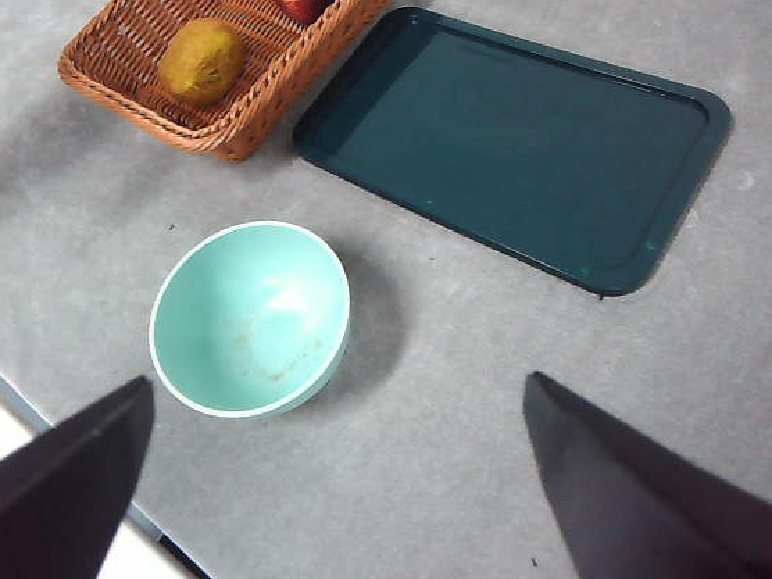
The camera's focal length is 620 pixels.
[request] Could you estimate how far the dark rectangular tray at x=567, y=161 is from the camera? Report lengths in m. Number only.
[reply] 0.415
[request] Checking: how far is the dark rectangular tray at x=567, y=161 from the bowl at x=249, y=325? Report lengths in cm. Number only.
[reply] 23.6
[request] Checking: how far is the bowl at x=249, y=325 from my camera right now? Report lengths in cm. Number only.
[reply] 40.9
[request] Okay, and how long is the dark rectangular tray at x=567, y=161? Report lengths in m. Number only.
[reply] 0.268
